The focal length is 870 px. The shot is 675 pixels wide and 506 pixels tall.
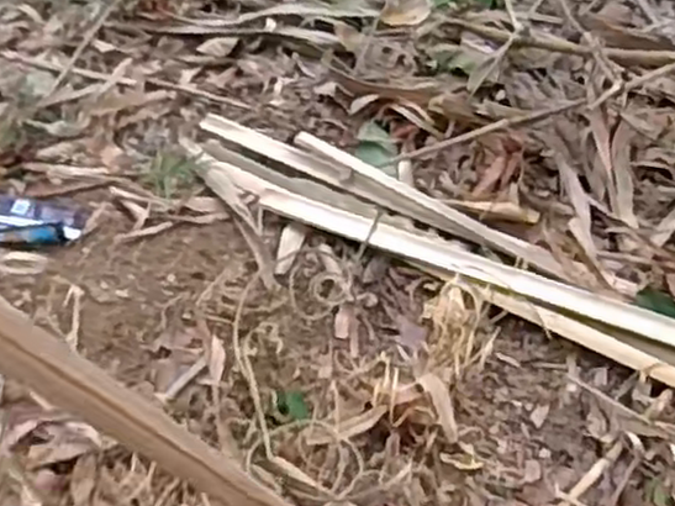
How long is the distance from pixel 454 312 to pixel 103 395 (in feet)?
1.86

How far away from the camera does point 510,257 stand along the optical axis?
35.62 inches

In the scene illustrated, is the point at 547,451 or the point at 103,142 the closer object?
the point at 547,451

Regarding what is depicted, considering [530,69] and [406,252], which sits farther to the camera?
[530,69]

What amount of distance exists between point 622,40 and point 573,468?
1.878 feet

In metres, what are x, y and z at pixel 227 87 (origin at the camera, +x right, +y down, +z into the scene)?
(-0.139, -0.213, 1.127)

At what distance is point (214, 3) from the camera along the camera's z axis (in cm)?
123.1

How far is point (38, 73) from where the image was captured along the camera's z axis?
1.12 m

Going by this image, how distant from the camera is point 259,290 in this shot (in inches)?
34.37

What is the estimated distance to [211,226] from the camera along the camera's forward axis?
92.7 cm

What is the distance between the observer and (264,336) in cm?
85.2

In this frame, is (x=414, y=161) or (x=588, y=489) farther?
(x=414, y=161)

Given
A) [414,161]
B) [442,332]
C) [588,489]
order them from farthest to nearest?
[414,161], [442,332], [588,489]

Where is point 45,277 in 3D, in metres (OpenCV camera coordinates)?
(-0.278, 0.021, 0.888)

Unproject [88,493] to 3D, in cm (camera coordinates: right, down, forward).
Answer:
(-20.1, 19.5, 76.5)

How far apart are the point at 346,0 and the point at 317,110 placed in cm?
23.7

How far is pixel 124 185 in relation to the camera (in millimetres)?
979

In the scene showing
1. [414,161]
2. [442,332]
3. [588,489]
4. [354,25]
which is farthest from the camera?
[354,25]

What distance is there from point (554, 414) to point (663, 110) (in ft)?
1.49

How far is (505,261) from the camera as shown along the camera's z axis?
904 mm

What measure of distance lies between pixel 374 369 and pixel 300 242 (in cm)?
16.9

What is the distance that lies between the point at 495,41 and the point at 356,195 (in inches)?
14.01

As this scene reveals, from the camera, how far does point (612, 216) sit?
0.94 meters
